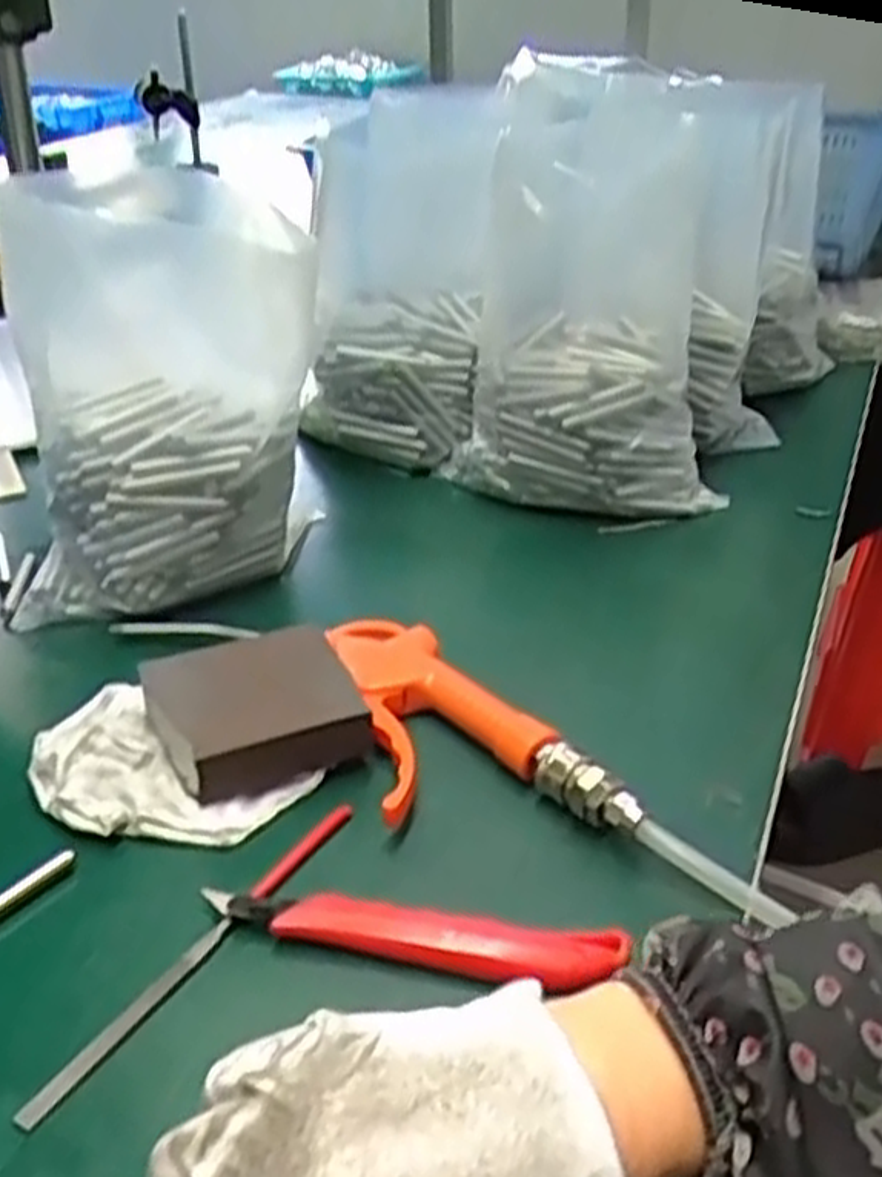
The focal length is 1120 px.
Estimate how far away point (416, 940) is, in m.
0.384
